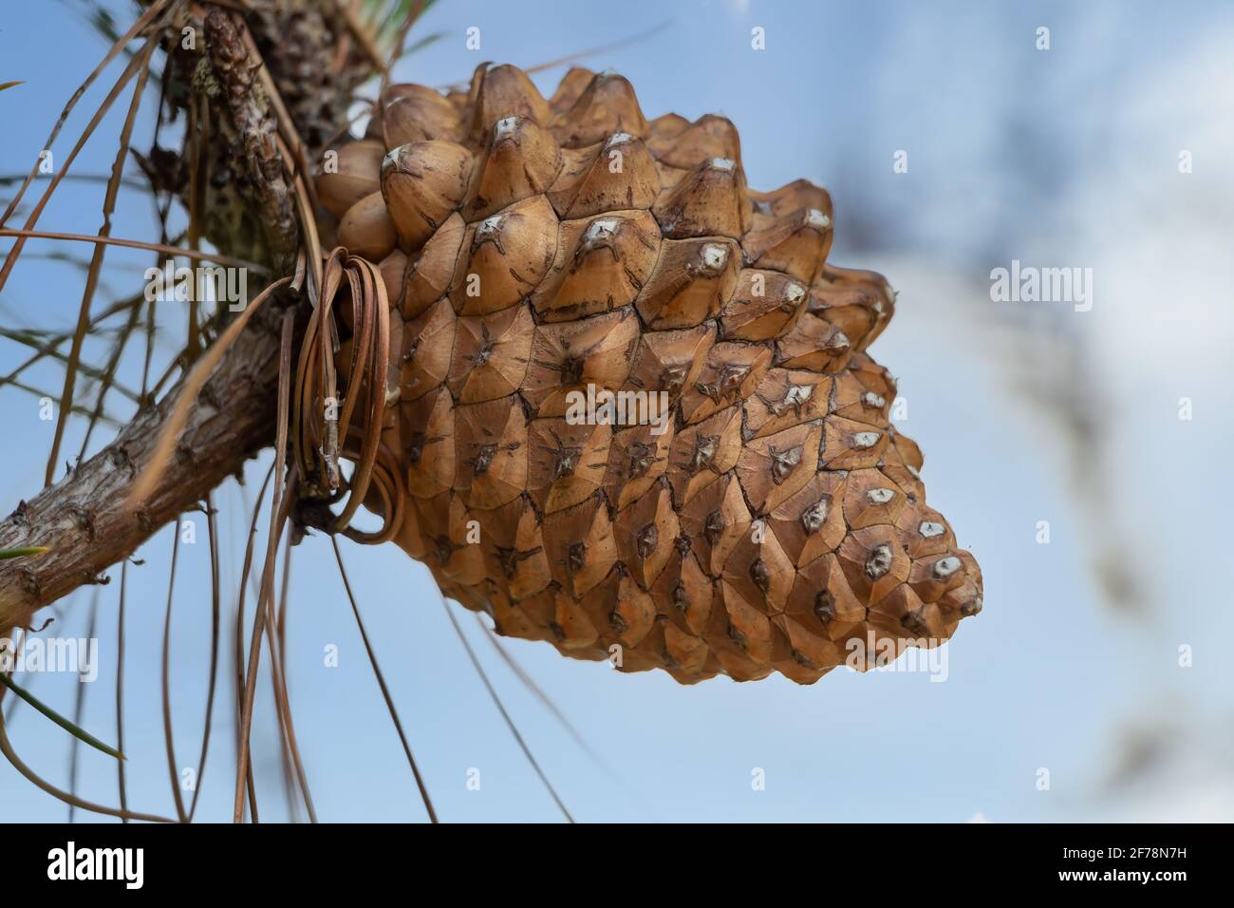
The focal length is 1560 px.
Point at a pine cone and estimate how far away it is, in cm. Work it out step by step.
Location: (648, 328)
Edges: (386, 95), (865, 644)
Size in the image = √((865 − 386)² + (644 − 95)²) = 729 px
True size ≈ 10.5 cm
Distance from the camera = focal length × true size / size in the image = 1560 × 10.5 / 729 = 22.5 cm
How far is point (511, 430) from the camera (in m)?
0.220
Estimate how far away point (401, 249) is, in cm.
22.9
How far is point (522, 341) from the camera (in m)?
0.219
